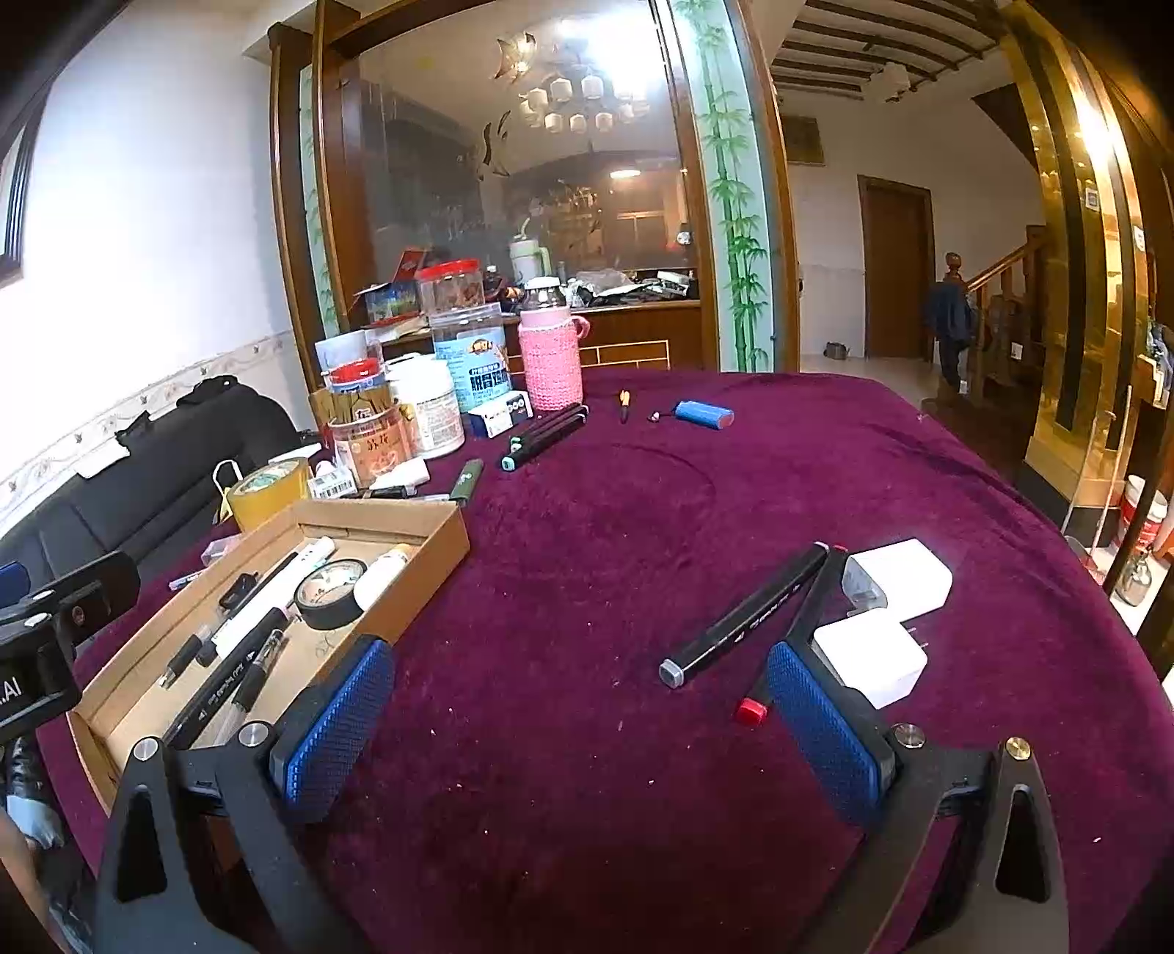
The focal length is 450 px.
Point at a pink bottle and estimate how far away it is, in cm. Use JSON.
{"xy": [550, 359], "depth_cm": 57.0}
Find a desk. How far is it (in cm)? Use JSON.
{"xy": [734, 470], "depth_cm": 40.0}
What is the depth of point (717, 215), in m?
1.122
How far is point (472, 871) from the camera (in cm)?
12.7
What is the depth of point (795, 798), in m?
0.138
